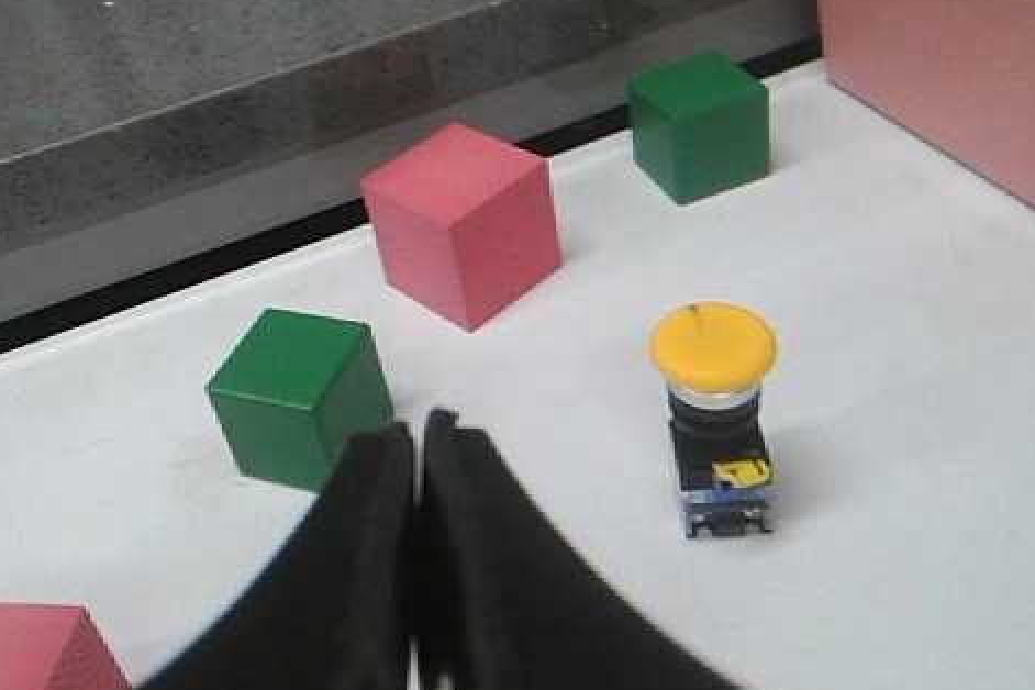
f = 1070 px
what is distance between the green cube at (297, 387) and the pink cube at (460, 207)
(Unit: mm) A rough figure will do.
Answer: Approx. 107 mm.
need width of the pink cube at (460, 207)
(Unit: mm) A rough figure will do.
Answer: Approx. 91 mm.
